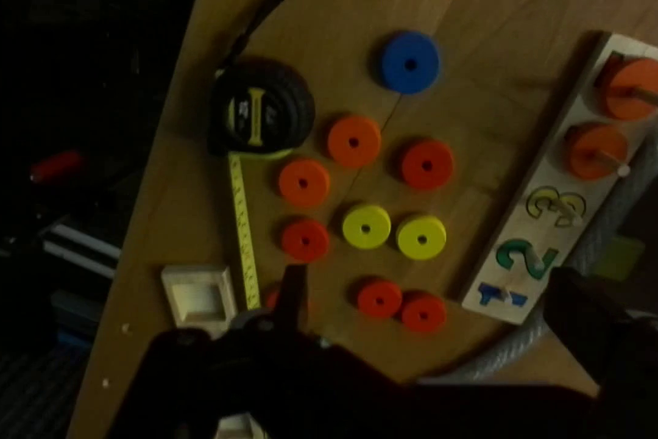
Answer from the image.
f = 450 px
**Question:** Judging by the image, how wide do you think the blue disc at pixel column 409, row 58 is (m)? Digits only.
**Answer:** 0.036

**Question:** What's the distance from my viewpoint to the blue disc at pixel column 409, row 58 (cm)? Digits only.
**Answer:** 28.1

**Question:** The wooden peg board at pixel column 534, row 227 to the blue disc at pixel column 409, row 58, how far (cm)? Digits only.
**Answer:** 14.9

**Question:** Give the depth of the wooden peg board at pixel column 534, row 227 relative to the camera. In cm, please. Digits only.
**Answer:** 32.2

